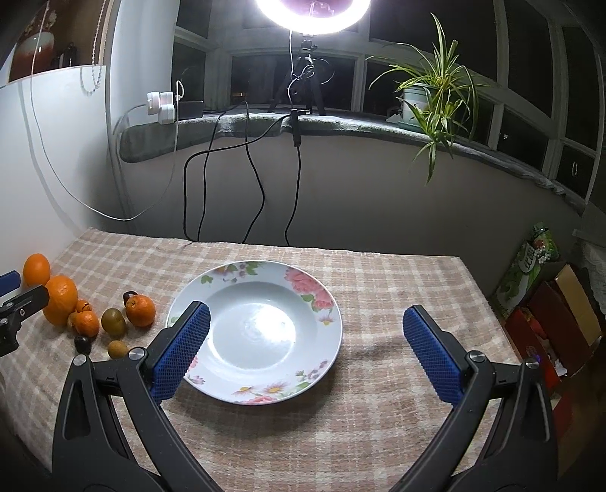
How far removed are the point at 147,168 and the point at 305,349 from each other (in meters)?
0.523

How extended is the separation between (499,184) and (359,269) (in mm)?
438

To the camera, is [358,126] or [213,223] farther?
[213,223]

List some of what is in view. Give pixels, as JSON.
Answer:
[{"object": "bag", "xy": [516, 279]}]

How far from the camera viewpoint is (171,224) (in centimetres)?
52.1

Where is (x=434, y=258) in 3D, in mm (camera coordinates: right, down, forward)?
(232, 35, 370)

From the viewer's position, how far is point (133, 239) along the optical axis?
357mm

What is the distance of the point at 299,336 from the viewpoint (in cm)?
22.8

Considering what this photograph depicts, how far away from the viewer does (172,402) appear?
15.0 centimetres

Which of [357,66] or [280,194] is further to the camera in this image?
[357,66]

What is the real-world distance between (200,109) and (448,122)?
475mm

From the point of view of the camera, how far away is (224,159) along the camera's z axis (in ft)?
1.430

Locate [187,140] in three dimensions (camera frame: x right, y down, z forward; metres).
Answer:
(-0.243, -0.205, 0.408)

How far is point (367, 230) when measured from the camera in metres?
0.501

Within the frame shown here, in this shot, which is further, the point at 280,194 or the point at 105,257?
the point at 280,194

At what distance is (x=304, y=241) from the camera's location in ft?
1.722

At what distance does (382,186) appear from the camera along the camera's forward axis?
447mm

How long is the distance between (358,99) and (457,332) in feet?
3.615
